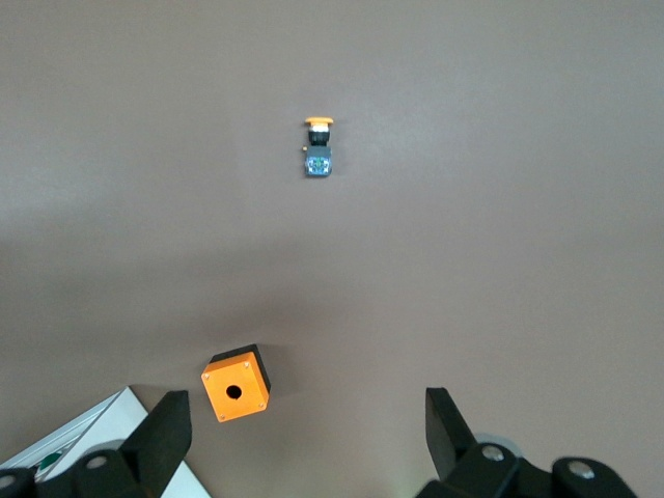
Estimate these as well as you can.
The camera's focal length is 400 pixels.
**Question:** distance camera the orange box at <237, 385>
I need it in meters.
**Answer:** Depth: 0.565 m.

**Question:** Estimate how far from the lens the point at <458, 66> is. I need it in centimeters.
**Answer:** Its depth is about 55.6 cm.

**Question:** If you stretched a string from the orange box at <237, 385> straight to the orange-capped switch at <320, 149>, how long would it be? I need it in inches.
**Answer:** The distance is about 13.7 in.

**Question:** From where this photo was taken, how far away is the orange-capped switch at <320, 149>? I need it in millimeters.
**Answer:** About 542 mm.

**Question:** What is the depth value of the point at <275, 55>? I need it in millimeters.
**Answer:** 545 mm from the camera.

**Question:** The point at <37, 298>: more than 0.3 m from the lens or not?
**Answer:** yes

